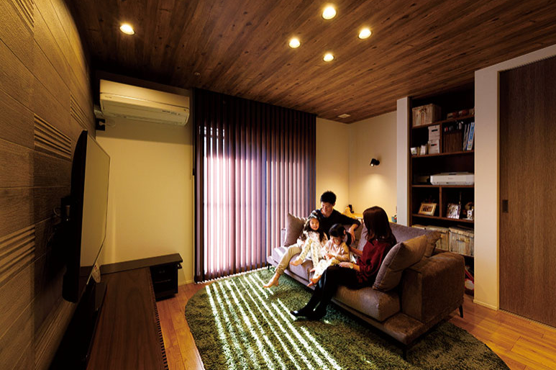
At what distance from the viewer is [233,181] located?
351 cm

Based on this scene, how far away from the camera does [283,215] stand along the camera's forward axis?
13.1 ft

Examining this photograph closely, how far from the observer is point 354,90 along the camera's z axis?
3293 mm

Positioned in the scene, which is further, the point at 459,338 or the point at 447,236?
the point at 447,236

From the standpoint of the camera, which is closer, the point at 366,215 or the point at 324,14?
the point at 324,14

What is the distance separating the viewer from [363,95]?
348cm

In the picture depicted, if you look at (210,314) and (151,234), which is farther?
(151,234)

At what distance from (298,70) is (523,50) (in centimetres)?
226

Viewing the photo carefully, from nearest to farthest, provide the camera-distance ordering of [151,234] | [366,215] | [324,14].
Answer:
[324,14]
[366,215]
[151,234]

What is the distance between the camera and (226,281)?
3.29 m

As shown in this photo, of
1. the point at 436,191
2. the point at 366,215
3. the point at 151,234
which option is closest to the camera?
the point at 366,215

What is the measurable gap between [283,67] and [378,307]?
2.59m

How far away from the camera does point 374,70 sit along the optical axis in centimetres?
270

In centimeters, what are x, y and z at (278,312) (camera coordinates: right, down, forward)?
(1, 138, 251)

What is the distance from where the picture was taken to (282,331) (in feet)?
7.22

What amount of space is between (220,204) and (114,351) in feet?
7.65

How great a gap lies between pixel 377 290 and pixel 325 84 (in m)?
2.52

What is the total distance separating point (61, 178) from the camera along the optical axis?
4.29 ft

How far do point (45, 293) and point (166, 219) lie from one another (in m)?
2.13

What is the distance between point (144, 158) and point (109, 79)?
3.28 ft

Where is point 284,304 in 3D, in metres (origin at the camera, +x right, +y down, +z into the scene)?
(0.08, 1.38, 2.69)

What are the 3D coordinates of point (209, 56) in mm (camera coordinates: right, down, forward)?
(-718, -1350, 2414)

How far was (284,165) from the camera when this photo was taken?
403 cm
